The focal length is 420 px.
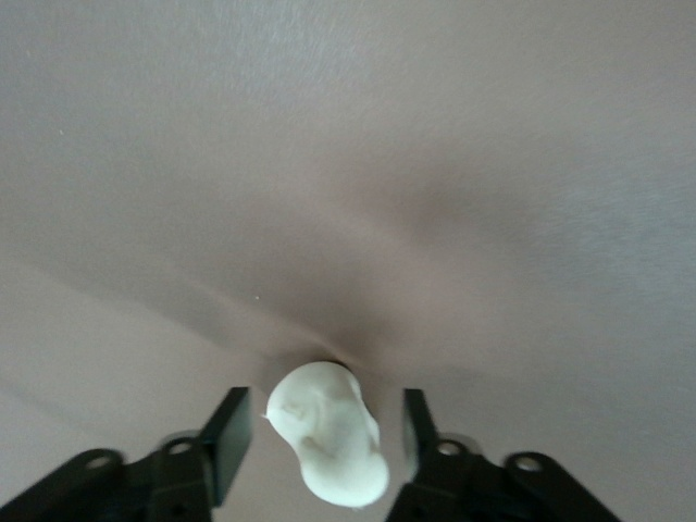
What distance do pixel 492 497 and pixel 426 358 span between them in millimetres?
82

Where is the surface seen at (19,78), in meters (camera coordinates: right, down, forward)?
(-0.133, -0.075, 0.168)

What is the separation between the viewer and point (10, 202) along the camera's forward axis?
0.615 ft

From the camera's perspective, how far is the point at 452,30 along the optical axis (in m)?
0.140

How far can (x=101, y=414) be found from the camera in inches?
8.74

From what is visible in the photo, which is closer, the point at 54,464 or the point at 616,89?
the point at 616,89

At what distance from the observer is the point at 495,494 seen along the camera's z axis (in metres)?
0.103

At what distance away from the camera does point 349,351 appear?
187 millimetres

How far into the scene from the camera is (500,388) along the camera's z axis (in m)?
0.182

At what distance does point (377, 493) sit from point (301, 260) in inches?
3.93

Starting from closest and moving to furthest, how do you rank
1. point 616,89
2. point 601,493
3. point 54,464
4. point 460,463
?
1. point 460,463
2. point 616,89
3. point 601,493
4. point 54,464

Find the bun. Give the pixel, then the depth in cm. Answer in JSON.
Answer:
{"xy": [326, 433], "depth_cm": 17.1}

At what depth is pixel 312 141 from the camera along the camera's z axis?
159 mm

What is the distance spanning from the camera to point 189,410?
8.33 inches

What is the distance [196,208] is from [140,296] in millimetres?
53

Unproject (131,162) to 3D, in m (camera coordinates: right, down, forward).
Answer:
(-0.091, -0.043, 0.173)

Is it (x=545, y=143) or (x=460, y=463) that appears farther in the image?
(x=545, y=143)

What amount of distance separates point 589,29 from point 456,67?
43 mm
